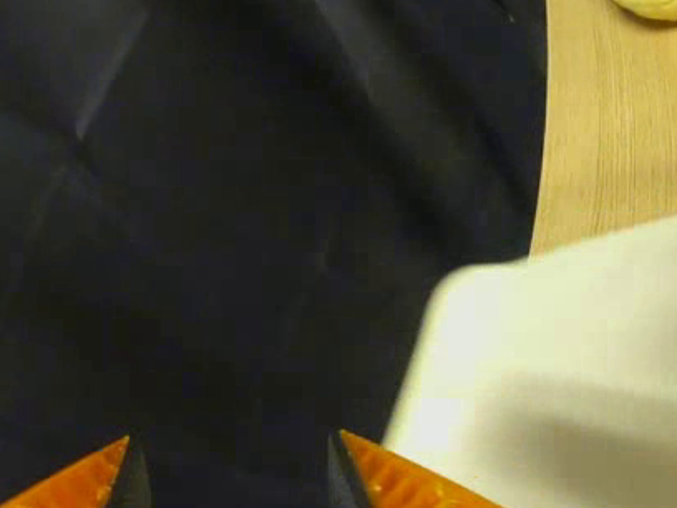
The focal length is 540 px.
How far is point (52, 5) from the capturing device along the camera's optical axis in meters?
0.52

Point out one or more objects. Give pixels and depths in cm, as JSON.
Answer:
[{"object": "pale cream box", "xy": [641, 382], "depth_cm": 35.8}]

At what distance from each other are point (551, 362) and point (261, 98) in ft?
1.74

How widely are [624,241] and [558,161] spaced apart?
5.15 inches

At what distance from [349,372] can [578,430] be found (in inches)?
17.67

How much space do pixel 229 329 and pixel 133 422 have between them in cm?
17.9

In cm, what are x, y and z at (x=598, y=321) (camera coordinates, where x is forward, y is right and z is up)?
(40.3, 21.2, -6.3)

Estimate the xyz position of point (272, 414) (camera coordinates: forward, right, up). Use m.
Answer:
(0.702, -0.080, -0.248)

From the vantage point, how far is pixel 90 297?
1.810 feet

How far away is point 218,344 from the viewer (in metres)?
0.66

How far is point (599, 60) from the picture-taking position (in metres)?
0.47

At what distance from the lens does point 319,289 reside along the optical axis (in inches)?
30.26

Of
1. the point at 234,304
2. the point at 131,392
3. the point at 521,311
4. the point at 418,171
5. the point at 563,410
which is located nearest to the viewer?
the point at 563,410

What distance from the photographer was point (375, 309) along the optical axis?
84.0 cm

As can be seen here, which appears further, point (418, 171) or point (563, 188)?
point (418, 171)

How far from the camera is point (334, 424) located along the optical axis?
76.9 centimetres

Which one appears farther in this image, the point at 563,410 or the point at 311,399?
the point at 311,399

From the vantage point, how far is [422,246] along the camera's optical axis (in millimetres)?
916
